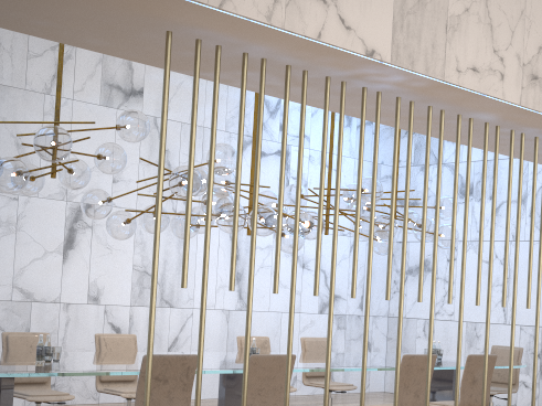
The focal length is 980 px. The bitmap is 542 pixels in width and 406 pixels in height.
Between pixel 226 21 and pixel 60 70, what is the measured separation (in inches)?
187

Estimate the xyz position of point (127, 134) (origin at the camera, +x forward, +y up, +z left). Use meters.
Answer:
(8.44, 0.57, 1.20)

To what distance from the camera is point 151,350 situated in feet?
12.3

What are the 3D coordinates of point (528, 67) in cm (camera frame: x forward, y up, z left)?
(501, 70, -132)

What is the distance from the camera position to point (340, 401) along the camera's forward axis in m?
14.1

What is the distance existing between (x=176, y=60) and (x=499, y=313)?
10824 millimetres

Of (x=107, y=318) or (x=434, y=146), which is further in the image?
(x=434, y=146)

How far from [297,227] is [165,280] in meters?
9.08

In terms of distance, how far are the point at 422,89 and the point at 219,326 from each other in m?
9.37

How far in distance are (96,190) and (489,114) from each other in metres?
4.68

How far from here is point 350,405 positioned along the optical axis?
1360 cm

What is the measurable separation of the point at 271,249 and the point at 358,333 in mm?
2295

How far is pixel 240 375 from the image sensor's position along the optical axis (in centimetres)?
928

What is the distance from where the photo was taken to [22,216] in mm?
11896

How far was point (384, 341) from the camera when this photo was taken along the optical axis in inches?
630

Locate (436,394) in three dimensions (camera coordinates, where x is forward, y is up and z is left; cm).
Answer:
(1109, -221, -191)

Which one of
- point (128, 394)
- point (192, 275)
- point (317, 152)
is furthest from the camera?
point (317, 152)

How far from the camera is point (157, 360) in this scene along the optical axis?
7151 mm

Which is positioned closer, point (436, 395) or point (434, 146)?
point (436, 395)

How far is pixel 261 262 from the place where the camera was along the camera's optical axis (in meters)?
14.3

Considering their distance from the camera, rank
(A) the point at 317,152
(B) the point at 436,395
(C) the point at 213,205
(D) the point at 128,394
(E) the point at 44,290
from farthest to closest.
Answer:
(A) the point at 317,152 > (E) the point at 44,290 > (B) the point at 436,395 > (D) the point at 128,394 > (C) the point at 213,205

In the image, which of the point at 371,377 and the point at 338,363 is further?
the point at 371,377

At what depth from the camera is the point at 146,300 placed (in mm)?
12976
